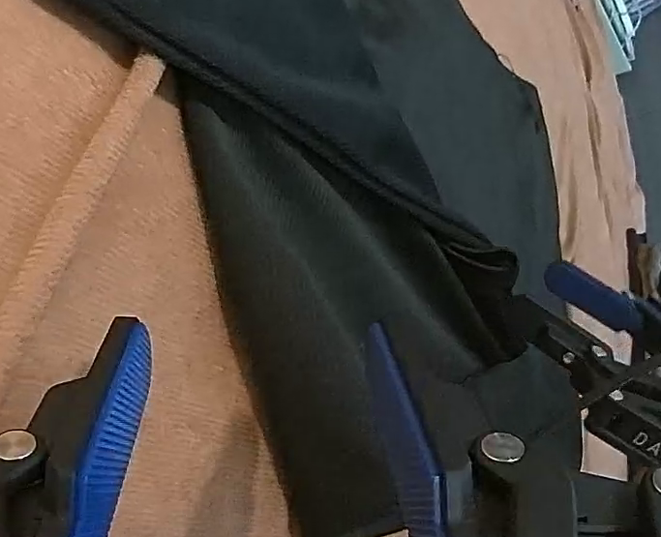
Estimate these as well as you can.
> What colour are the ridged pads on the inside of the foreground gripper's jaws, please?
The ridged pads are blue.
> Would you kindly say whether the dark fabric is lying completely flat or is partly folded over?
Partly folded over
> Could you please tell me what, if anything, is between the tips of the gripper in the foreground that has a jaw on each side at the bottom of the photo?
Nothing appears to be gripped between them, as the jaws are wide apart.
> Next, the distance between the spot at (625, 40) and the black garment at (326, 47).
68.3 inches
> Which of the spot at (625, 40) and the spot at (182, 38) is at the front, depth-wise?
the spot at (182, 38)
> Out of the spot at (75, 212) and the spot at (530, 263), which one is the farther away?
the spot at (530, 263)
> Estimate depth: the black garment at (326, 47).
8.2 inches
